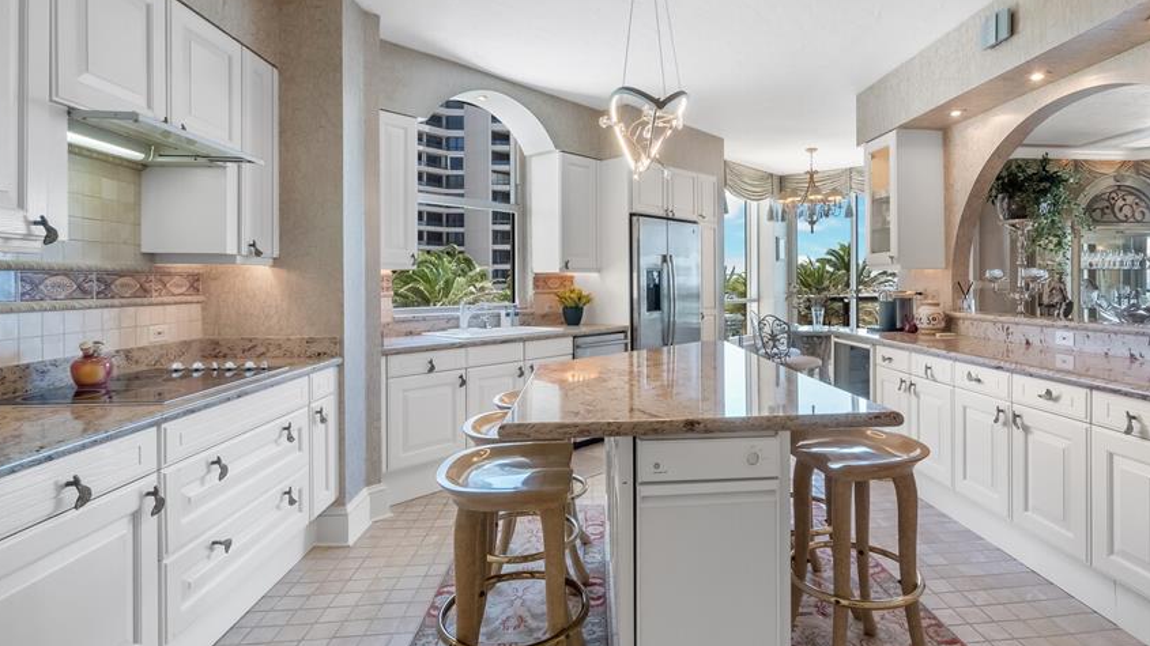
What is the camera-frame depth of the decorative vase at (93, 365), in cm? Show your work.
Opposite edges: (90, 341), (90, 390)
Actual size across the line of sight ≈ 18.4 cm
Size in pixels = 390 − 341 = 49 px
Focal length ≈ 560 px
Depth = focal length × actual size / size in pixels = 560 × 18.4 / 49 = 210.3 cm
